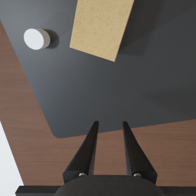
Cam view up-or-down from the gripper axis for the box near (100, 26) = up
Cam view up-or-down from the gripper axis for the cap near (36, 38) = up
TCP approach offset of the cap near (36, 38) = 9 centimeters
